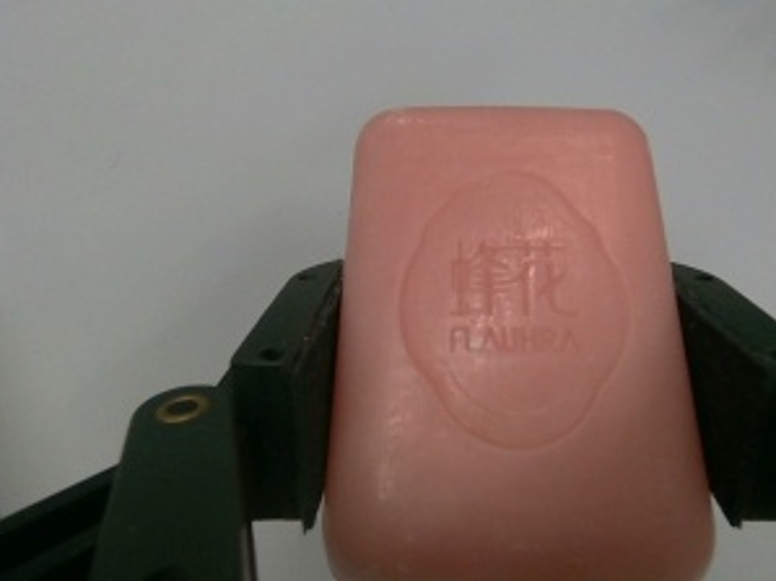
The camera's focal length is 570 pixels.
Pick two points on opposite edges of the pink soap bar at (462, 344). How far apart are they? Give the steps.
Actual span ≈ 4.7 cm
Opposite edges: (341, 344), (681, 344)
Span in pixels = 681 − 341 = 340 px
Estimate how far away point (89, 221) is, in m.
0.182
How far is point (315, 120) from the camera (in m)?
0.203
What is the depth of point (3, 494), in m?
0.143
